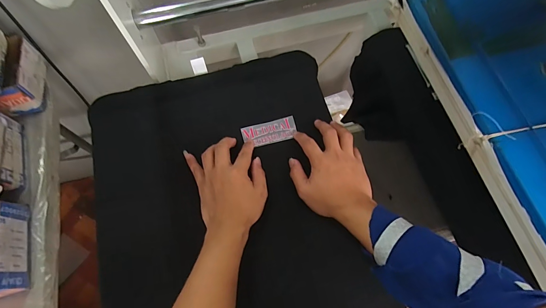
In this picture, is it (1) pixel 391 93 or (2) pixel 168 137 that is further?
(1) pixel 391 93

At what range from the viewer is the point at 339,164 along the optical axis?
446 mm

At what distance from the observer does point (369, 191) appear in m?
0.458

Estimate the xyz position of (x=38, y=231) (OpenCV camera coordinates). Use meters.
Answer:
(-0.473, 0.157, 0.603)

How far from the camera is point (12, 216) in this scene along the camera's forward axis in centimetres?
56.6

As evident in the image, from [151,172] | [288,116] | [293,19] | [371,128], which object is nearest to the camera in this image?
[151,172]

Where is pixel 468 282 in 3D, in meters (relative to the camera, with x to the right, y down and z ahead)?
(0.178, 0.117, 0.271)

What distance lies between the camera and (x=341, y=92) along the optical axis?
1.139 metres

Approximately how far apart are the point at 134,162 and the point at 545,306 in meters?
0.513

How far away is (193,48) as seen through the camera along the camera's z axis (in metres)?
0.762

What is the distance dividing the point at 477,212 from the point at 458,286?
0.286 meters

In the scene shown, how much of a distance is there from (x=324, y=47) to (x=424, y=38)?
2.132 feet

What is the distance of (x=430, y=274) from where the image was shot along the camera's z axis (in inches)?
11.09

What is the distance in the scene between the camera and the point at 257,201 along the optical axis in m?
0.437

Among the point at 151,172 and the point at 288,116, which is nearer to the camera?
the point at 151,172

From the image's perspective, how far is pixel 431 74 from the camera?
0.458m

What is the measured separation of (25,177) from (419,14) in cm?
81.7

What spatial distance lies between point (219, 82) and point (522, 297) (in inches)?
20.37

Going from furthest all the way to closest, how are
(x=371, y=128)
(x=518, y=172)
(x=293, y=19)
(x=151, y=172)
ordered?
(x=293, y=19)
(x=371, y=128)
(x=151, y=172)
(x=518, y=172)

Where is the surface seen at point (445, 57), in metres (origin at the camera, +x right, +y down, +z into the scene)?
(0.247, -0.137, 0.426)

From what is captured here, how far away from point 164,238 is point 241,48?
1.624ft

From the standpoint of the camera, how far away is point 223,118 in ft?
1.759

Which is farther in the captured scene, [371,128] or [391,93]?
[371,128]
